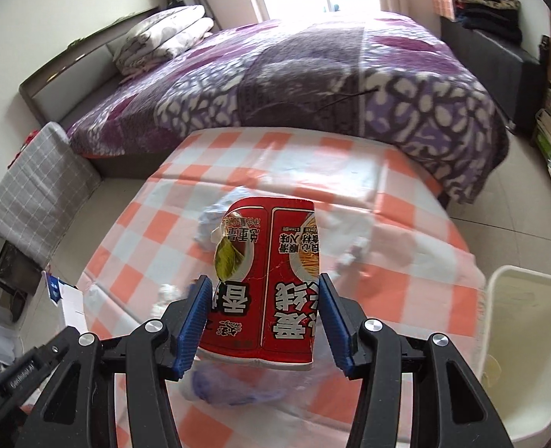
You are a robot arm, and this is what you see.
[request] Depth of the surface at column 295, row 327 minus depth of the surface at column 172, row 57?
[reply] I'd say -107.4 cm.
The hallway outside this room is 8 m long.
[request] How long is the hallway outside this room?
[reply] The hallway is 8 m long.
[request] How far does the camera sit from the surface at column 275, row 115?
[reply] About 45.0 cm from the camera.
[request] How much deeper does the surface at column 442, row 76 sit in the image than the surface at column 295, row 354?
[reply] Something like 20.9 cm.
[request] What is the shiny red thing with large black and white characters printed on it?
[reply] It looks like a packet of packaged food.
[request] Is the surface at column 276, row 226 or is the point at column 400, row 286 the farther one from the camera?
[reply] The point at column 400, row 286, it's more distant.
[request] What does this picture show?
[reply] A black gripper is at a red packet with large printed characters, above an orange and white checked surface with some clear plastic on it, with a bed under a purple and grey patterned cover in the background.
